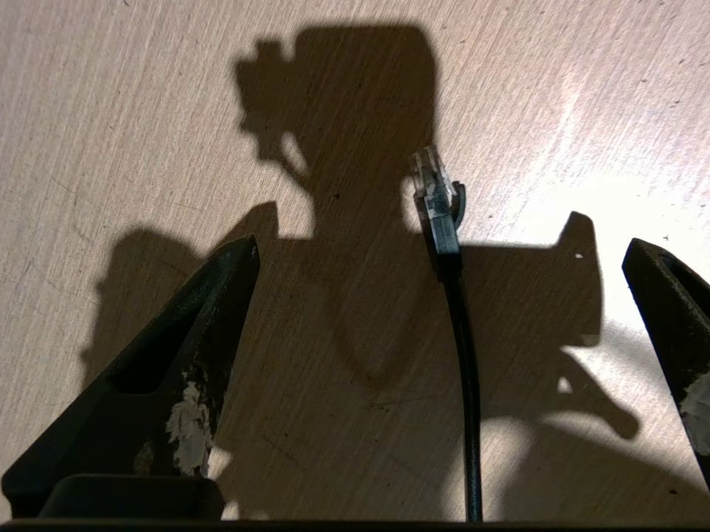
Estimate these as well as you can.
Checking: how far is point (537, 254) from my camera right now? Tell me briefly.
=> Maybe 155 millimetres.
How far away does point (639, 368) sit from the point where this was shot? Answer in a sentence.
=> That's 153 millimetres.
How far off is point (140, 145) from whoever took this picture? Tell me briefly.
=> Looks like 175 millimetres.
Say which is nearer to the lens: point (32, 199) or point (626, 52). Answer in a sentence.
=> Point (626, 52) is nearer.
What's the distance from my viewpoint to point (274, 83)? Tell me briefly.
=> Around 163 millimetres.
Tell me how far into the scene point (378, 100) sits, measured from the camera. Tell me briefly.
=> Maybe 157 millimetres.
